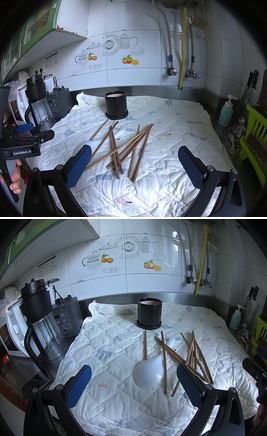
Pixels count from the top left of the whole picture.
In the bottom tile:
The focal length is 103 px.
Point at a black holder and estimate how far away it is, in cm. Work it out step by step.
Position in the image: (149, 313)
Opposite edges: (137, 313), (161, 314)
Size in the image = sqrt((161 - 137)^2 + (314 - 313)^2) = 24 px
Physical size ≈ 9.8 cm
Distance = focal length * physical size / size in the image = 103 * 9.8 / 24 = 42.1 cm
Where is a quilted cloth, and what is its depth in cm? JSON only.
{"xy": [106, 346], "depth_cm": 34.6}
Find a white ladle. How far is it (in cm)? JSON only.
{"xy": [148, 373], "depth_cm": 24.8}
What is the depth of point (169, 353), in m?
0.301
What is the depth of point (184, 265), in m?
0.447
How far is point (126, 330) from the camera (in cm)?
42.1
